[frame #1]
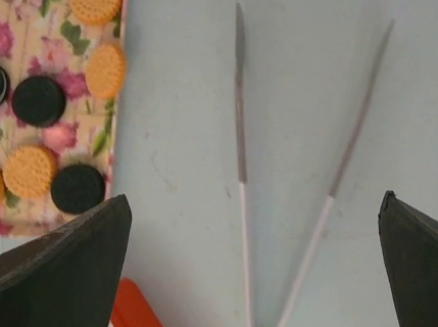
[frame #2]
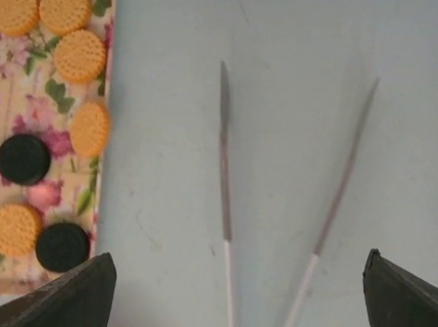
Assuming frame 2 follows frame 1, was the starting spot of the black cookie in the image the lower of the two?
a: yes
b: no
b
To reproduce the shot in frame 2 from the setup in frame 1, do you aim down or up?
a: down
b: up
b
